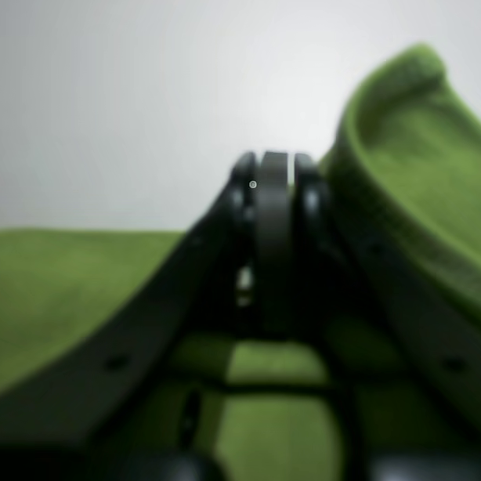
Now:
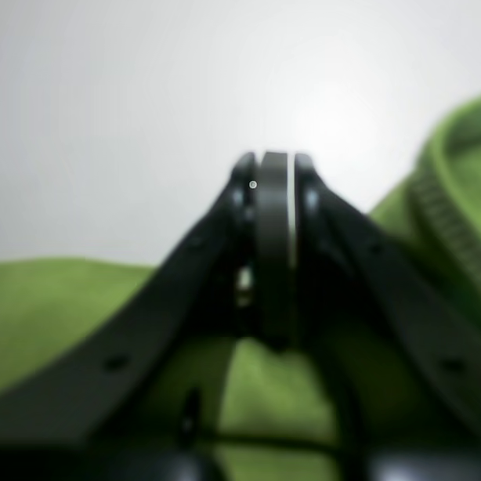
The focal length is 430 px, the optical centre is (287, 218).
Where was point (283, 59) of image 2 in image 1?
[292, 80]
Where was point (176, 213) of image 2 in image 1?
hidden
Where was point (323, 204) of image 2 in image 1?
on the gripper
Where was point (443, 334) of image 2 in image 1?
on the gripper
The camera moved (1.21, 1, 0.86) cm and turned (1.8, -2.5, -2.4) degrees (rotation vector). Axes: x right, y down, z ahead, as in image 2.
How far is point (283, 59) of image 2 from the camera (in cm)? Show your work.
Match in image 1: (292, 80)
Lens distortion: small
With the camera's turn undone = (292, 80) rotated by (-1.8, 2.5, 2.4) degrees = (316, 95)
Disparity in y = 95 − 59 = 36 px
Pixels from centre = 95 − 218 = -123 px
Depth = (focal length × move down − pixels from centre × move ahead) / disparity = (430 × 1 − (-123) × 0.86) / 36 = (430 − (-105.78)) / 36 = 535.78 / 36 = 14.9 cm
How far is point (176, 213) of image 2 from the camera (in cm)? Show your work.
Match in image 1: hidden, so can't triangulate
Depth by eye ≈ 13.4 cm
